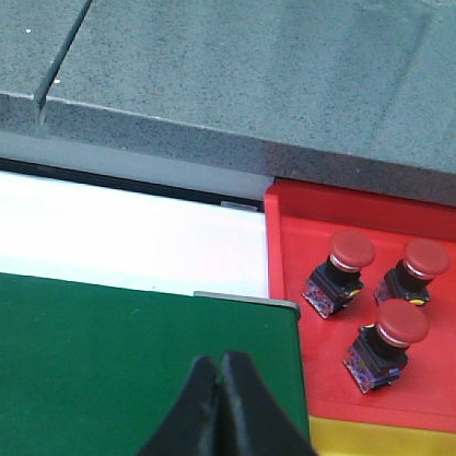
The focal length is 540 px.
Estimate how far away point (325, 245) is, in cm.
53.9
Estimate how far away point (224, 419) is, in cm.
8.9
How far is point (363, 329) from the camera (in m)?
0.419
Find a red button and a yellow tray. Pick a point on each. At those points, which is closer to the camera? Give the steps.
Red button: pixel (350, 246), depth ≈ 43.1 cm
Yellow tray: pixel (360, 451), depth ≈ 39.1 cm
Depths: 39.1 < 43.1
Answer: yellow tray
